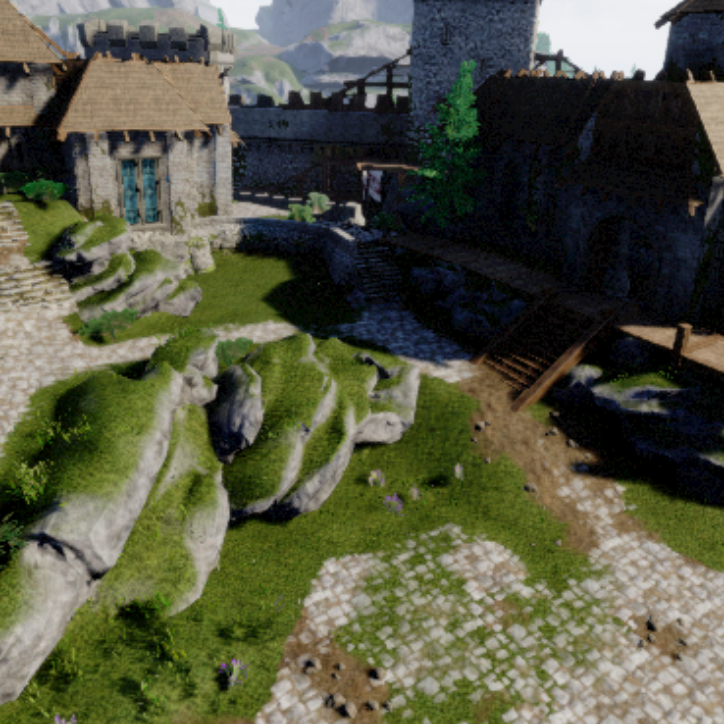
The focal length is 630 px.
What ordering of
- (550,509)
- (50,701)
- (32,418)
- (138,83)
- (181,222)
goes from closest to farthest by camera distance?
1. (50,701)
2. (32,418)
3. (550,509)
4. (138,83)
5. (181,222)

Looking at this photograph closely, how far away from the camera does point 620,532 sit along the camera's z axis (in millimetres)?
19862

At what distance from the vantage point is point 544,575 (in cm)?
1824

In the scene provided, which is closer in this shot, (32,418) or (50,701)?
(50,701)

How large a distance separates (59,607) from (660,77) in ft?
89.9

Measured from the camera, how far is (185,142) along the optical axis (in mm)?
31539

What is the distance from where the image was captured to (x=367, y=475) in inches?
858

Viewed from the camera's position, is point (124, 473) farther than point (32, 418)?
No

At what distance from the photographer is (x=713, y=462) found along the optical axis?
20.7 meters

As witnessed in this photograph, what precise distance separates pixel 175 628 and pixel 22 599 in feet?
11.3

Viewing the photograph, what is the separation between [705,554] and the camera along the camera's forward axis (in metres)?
19.2

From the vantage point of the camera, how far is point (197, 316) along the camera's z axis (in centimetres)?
2870

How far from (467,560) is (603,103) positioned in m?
18.6

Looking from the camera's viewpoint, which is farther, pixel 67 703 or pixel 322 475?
pixel 322 475

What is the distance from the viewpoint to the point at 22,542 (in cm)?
1489

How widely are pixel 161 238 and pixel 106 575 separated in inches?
817

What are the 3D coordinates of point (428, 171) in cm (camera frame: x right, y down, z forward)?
(367, -1053, 3312)

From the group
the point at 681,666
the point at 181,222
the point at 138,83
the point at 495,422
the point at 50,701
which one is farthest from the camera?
the point at 181,222

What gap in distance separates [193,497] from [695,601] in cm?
1383

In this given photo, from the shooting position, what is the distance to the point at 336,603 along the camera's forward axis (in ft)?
56.5

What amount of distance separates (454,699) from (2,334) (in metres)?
19.9

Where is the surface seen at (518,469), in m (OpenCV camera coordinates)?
(5.22, 3.40, 21.48)

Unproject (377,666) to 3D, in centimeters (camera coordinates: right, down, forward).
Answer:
(38, 683, 1566)
